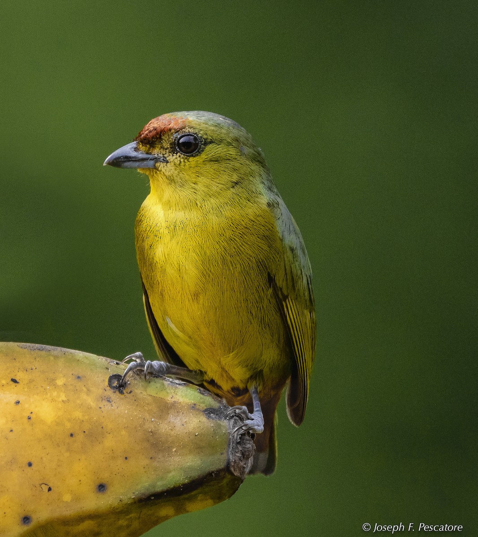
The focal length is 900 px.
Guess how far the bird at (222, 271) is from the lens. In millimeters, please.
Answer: I'd say 211 mm.
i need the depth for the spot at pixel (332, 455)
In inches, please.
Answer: 10.1 in, roughly.
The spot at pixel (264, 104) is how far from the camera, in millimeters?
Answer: Somewhere near 243 mm.
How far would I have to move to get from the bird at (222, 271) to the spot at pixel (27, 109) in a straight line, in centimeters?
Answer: Approximately 6.7 cm.
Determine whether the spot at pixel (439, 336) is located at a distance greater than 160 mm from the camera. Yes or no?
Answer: yes
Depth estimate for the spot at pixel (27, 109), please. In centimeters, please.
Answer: It's about 22.9 cm away.
